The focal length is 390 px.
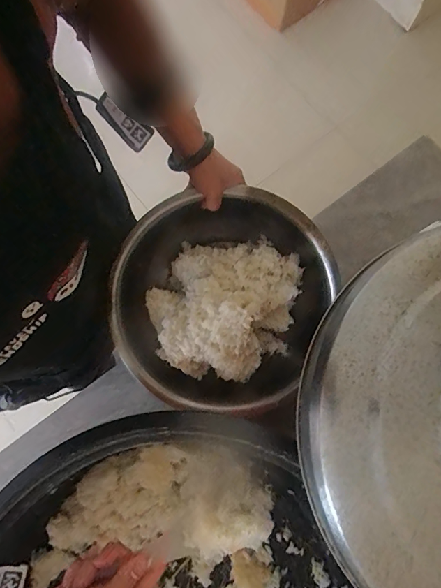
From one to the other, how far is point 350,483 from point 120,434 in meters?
0.227

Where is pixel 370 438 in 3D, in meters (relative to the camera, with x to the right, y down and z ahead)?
(0.134, 0.129, 0.347)

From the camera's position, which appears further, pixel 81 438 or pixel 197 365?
pixel 197 365

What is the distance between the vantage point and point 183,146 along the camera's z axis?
1.692 feet

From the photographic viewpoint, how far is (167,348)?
0.596 meters

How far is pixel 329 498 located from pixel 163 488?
23.6 cm

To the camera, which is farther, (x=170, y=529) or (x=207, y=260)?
(x=207, y=260)

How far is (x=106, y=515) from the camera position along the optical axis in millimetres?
488

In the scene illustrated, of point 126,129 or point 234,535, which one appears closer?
point 234,535

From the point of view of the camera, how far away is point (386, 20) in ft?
6.640

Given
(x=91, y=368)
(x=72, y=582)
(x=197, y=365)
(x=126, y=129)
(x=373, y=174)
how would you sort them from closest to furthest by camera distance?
(x=72, y=582) → (x=126, y=129) → (x=91, y=368) → (x=197, y=365) → (x=373, y=174)

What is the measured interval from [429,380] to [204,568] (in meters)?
0.381

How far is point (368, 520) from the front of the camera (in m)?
0.337

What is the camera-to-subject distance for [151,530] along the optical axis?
0.497 m

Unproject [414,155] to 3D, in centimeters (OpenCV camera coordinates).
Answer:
(38.0, -27.1, 76.0)

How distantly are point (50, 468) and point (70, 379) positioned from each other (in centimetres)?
17.9

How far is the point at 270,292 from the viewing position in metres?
0.606

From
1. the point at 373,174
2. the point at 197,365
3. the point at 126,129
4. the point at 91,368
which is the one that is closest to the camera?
the point at 126,129

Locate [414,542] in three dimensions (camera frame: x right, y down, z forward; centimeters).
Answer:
(16.3, 20.9, 32.6)

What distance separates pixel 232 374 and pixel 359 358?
0.286 metres

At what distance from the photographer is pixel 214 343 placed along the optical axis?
586mm

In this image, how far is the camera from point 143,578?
1.239ft

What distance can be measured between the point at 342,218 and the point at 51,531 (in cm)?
71.6
